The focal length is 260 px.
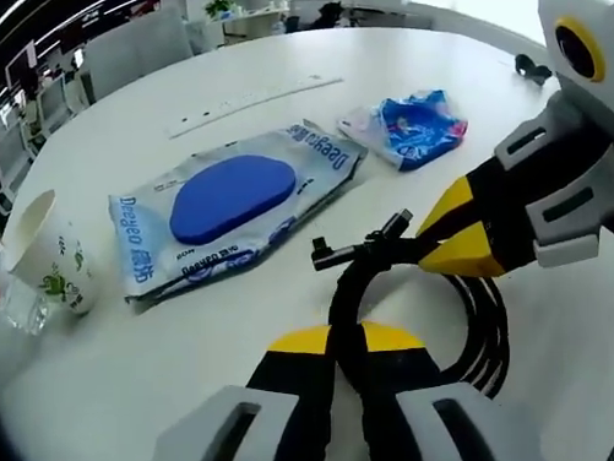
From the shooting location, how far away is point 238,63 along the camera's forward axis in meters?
0.50

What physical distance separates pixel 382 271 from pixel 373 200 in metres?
0.07

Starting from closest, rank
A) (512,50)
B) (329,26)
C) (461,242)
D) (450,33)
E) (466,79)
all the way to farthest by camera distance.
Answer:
(461,242), (466,79), (450,33), (512,50), (329,26)

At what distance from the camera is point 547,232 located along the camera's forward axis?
7.1cm

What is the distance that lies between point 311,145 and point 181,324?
7.20 inches

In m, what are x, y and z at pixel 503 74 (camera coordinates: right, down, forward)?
(0.590, -0.480, 0.517)

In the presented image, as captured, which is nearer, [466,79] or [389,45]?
[466,79]

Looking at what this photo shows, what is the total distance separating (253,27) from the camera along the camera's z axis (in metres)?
2.97

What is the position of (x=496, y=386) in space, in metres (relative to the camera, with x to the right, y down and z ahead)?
(0.102, 0.091, 0.096)

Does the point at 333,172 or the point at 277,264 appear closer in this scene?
the point at 277,264

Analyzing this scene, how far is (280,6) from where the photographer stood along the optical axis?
7.495ft

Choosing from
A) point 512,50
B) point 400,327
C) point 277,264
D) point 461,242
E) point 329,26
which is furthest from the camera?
point 329,26

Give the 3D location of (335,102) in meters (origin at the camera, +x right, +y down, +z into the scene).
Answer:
(0.035, -0.174, 0.322)

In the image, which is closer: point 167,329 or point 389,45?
point 167,329

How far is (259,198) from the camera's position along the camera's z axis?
197mm

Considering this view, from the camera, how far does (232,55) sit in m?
0.57

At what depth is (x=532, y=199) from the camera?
0.09 meters

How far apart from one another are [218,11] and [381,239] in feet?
11.76

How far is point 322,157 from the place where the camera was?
219 mm

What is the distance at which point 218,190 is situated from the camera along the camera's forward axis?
20.4 centimetres

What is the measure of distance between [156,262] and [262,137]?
0.16m

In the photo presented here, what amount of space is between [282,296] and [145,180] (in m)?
0.21

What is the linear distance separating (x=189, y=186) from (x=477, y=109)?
16.54 inches
